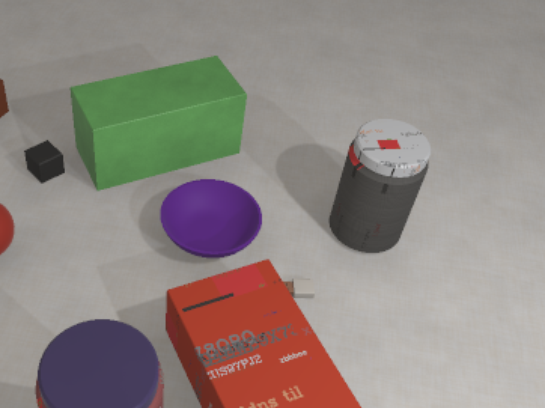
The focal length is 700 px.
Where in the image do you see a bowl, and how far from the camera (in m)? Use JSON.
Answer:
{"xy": [211, 217], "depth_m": 0.732}

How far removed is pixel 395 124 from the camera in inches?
26.99

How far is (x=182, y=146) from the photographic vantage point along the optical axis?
2.492 feet

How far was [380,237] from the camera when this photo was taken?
27.86 inches

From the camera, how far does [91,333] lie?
47.0cm

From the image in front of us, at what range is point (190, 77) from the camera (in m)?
0.760

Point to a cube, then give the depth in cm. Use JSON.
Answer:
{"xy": [44, 161], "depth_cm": 72.2}

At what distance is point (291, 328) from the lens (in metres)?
0.579

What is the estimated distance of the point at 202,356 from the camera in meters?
0.549
